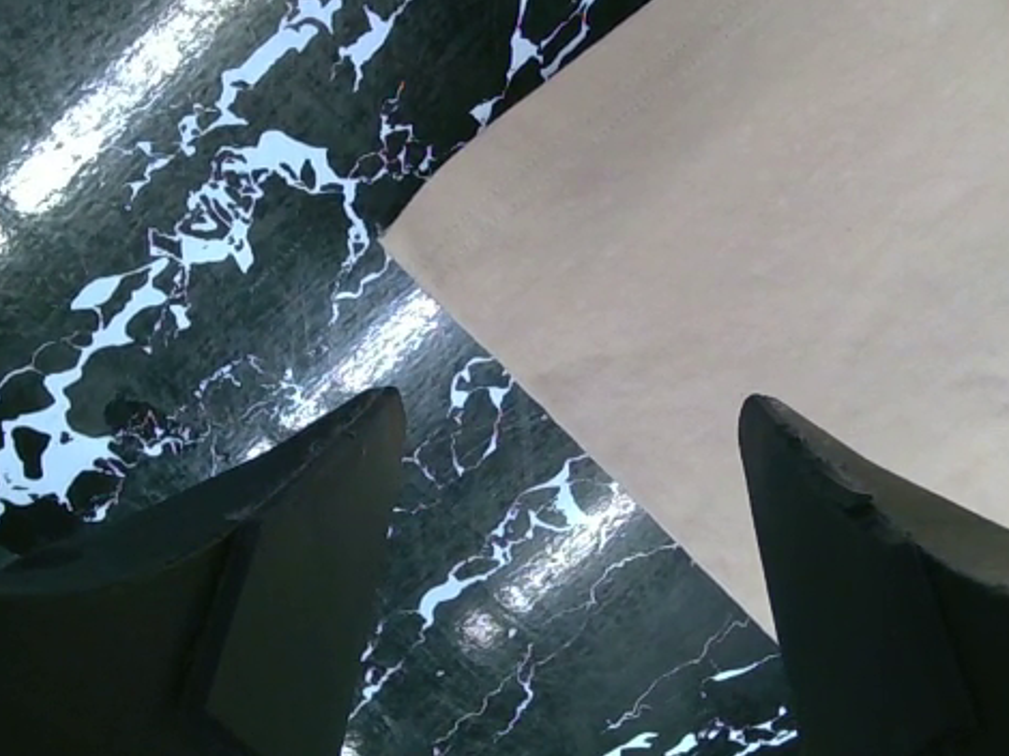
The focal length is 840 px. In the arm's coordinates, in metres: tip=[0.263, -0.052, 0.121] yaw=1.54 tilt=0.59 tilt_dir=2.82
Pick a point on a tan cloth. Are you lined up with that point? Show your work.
Tan cloth: pixel (819, 187)
Where the gripper would land: (503, 267)
Offset right in the image ~ 0.099 m
Offset up in the image ~ 0.023 m
Image right, in the arm's axes = (cos(yaw), sin(yaw)) = (cos(1.54), sin(1.54)) = (0.031, 1.000)
Image up, in the arm's axes = (-sin(yaw), cos(yaw)) = (-1.000, 0.031)
Move = offset right * image right + offset up * image up = 0.099 * (0.031, 1.000) + 0.023 * (-1.000, 0.031) = (-0.020, 0.100) m
Goal = tip + move = (0.263, -0.052) + (-0.020, 0.100) = (0.243, 0.048) m
Distance to move = sqrt((-0.020)**2 + 0.100**2) = 0.102 m
Lined up (within 0.02 m)? 0.102 >= 0.02, so no
